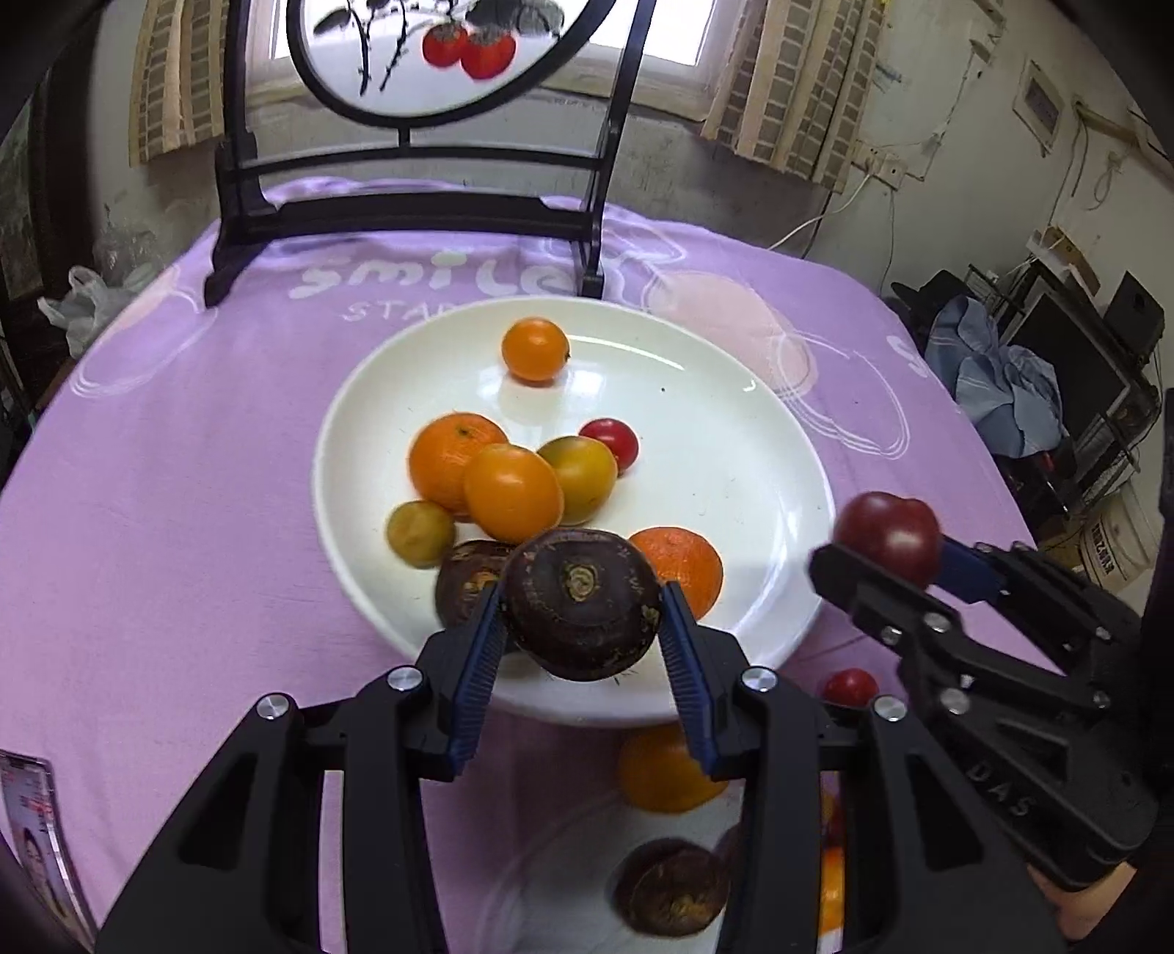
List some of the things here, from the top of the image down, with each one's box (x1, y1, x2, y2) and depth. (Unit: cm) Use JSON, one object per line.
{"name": "black metal stand", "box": [205, 0, 656, 307], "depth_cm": 29.1}
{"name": "white plate", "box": [313, 297, 834, 726], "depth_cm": 25.8}
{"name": "red cherry tomato", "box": [579, 418, 639, 474], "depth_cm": 22.0}
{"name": "yellow-green fruit", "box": [539, 435, 618, 525], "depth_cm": 18.9}
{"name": "red cherry tomato", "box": [832, 492, 942, 589], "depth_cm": 11.0}
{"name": "yellow-green fruit", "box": [385, 500, 456, 568], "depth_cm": 16.5}
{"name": "red cherry tomato", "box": [821, 668, 880, 708], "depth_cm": 16.4}

